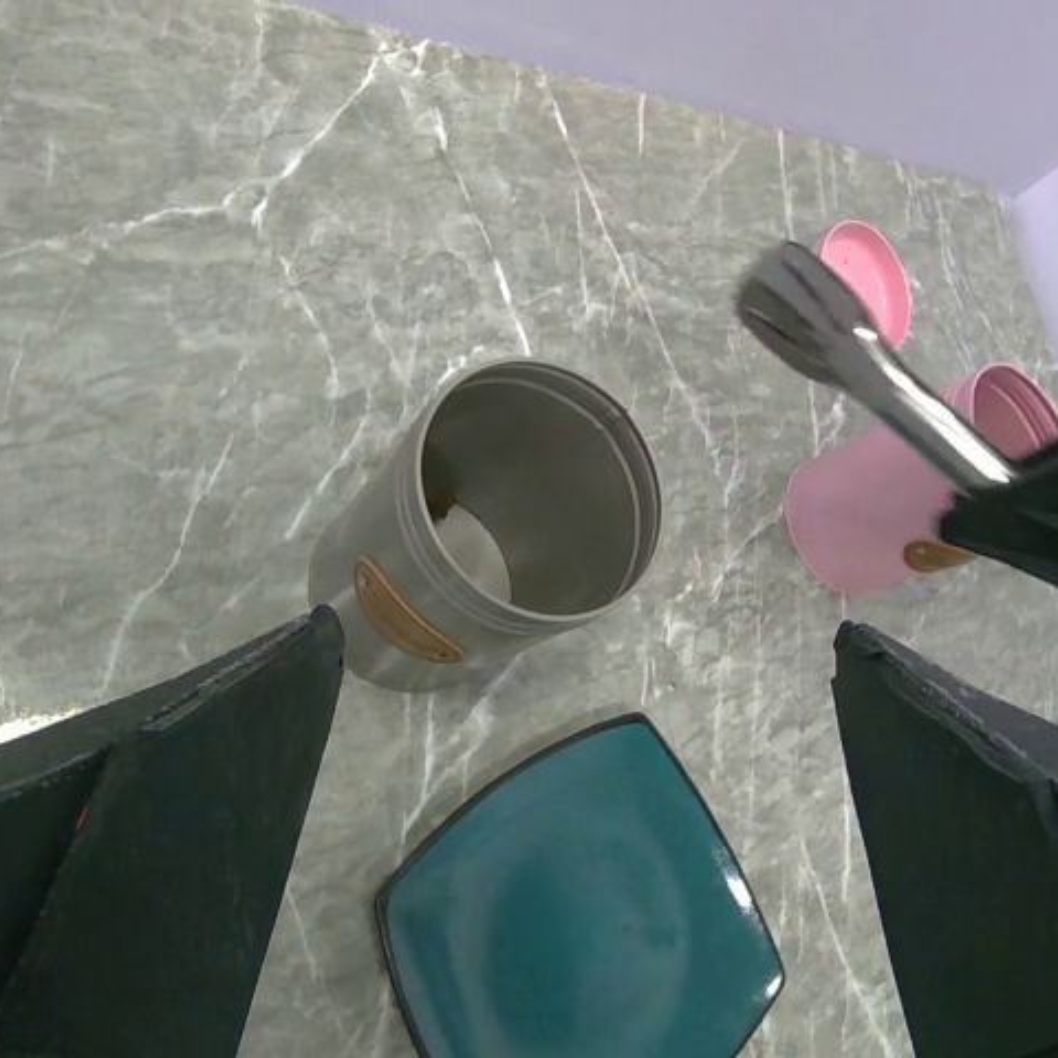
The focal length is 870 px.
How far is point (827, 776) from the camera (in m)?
0.553
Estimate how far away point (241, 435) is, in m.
0.423
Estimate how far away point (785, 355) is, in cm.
39.0
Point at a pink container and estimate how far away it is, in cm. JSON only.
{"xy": [865, 497], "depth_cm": 54.8}
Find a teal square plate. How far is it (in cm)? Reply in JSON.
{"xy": [574, 915], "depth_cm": 42.0}
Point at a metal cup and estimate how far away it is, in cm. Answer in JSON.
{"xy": [505, 523], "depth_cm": 44.0}
